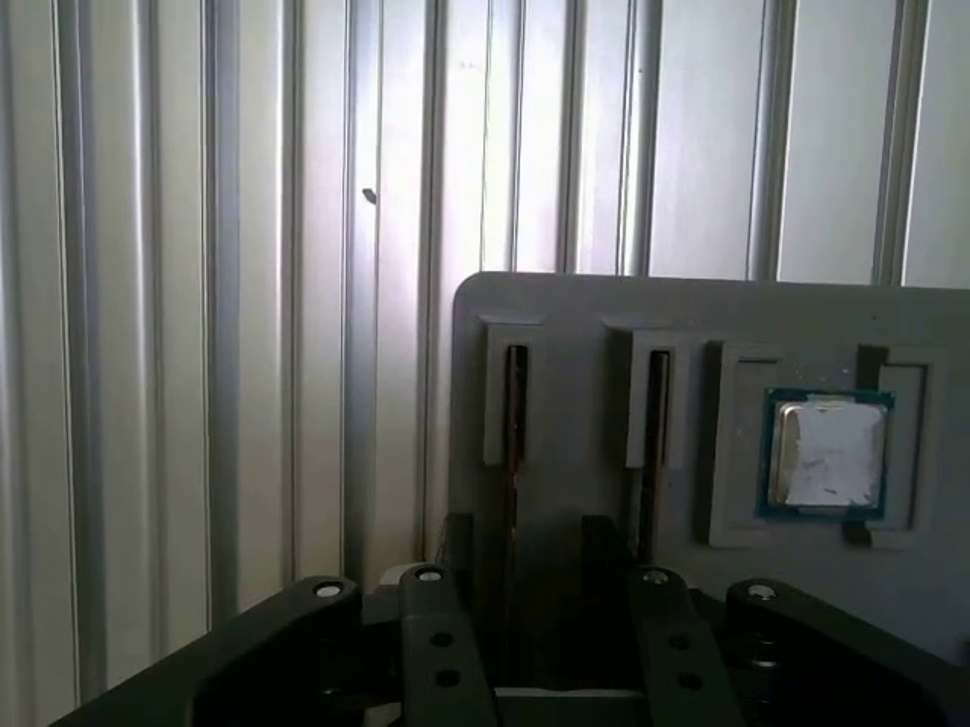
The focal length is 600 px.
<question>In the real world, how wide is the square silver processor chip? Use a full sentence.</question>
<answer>The width across the square silver processor chip works out to 32 millimeters.</answer>
